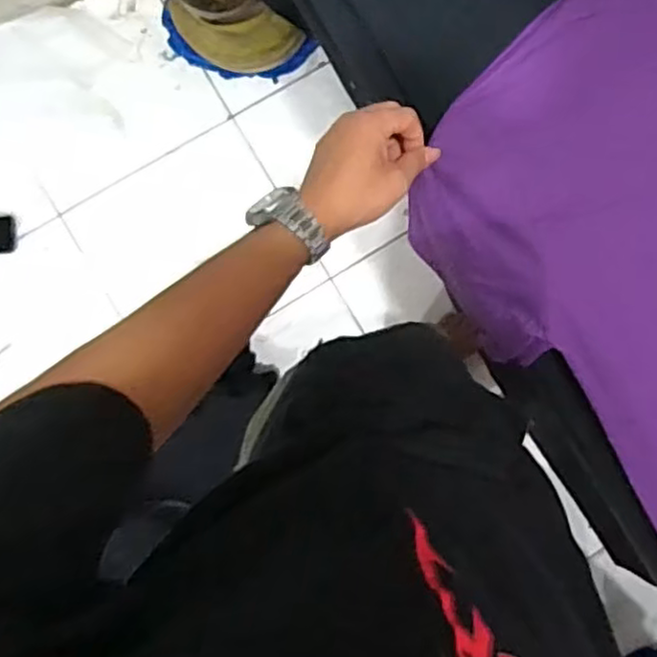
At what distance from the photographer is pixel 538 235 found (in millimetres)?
552

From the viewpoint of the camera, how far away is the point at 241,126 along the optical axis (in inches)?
56.19

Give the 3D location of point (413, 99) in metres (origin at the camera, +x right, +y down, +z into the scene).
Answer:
(0.082, -0.224, 0.620)

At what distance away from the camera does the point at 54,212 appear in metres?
1.483

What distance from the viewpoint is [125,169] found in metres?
1.466

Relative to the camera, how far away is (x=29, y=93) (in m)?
1.412

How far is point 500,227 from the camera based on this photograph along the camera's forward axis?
56.4 centimetres

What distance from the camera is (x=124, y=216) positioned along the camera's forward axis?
149.1cm

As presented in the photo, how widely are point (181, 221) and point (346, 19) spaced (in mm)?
930

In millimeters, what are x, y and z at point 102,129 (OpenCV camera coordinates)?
(-433, -415, 1438)

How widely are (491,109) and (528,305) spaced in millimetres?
176

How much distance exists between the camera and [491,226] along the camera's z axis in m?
0.569

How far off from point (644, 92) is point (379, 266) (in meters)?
0.867

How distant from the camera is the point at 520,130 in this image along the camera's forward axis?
534 mm

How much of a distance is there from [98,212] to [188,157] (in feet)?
0.677

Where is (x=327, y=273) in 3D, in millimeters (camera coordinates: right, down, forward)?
(10, -123, 1394)
